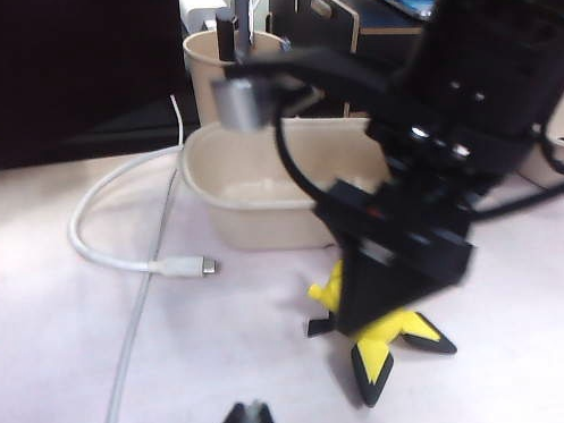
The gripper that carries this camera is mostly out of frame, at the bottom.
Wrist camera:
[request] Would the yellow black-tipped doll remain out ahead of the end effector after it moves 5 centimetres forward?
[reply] Yes.
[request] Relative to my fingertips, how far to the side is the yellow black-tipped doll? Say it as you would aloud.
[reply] Right four centimetres.
